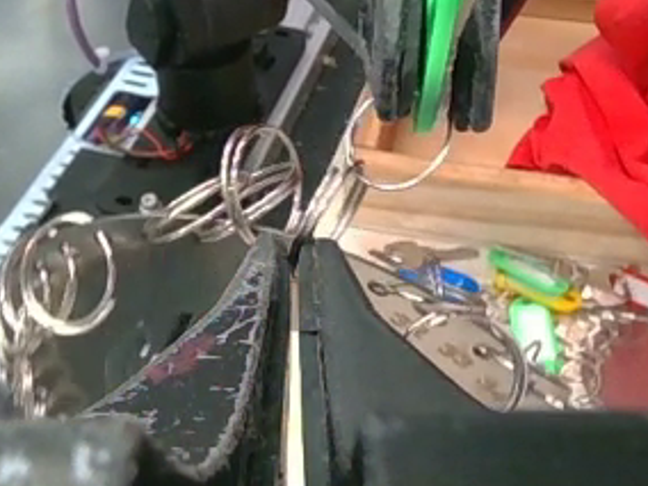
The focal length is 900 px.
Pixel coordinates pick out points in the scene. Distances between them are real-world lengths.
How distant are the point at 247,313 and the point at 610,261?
426mm

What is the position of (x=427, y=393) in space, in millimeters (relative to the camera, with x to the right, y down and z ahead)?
(9, 13, 81)

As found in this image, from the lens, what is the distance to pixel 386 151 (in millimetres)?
498

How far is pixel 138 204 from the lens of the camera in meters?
0.535

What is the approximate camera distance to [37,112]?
1.954ft

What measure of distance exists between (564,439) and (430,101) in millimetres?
98

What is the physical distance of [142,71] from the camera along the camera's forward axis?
2.041ft

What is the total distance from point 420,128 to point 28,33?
1.915 feet

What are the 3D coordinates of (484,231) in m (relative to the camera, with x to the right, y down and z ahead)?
(0.091, -0.007, 0.509)

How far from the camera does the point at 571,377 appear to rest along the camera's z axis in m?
0.461

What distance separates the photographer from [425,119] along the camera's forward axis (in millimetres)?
134

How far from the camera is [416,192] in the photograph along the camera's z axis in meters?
0.500

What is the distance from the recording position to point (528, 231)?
0.501 metres

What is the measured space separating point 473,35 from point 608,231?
0.380 m

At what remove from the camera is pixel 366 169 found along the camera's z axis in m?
0.498

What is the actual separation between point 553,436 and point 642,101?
508mm

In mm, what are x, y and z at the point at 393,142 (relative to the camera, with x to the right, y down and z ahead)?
(43, -62, 545)
